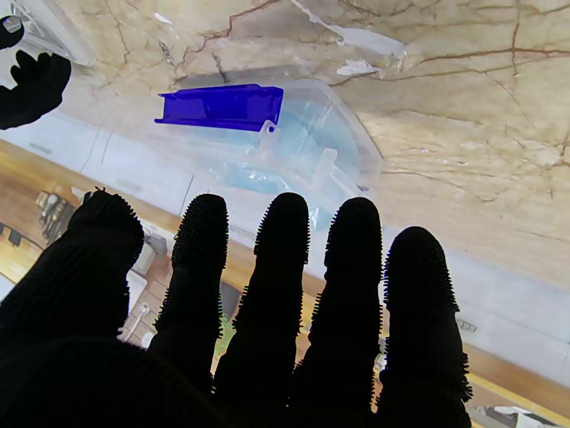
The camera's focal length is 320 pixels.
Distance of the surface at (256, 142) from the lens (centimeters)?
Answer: 20.8 cm.
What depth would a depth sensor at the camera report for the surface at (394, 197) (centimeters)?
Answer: 37.3 cm.
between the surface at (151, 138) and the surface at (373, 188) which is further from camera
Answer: The surface at (151, 138).
